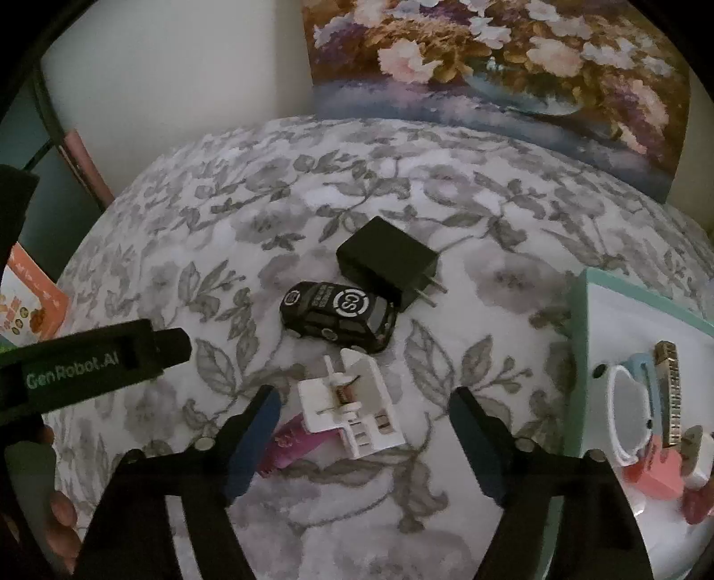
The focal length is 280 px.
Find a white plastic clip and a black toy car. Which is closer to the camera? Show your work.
White plastic clip: at (353, 404), depth ≈ 10.5 cm
Black toy car: at (339, 318), depth ≈ 14.4 cm
Depths: 10.5 < 14.4
Closer to the camera: white plastic clip
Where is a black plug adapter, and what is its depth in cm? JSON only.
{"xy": [387, 263], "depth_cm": 15.7}
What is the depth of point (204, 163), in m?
0.355
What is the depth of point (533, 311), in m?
0.156
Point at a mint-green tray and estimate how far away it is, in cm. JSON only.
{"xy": [580, 357], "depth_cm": 11.6}
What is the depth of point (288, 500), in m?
0.121
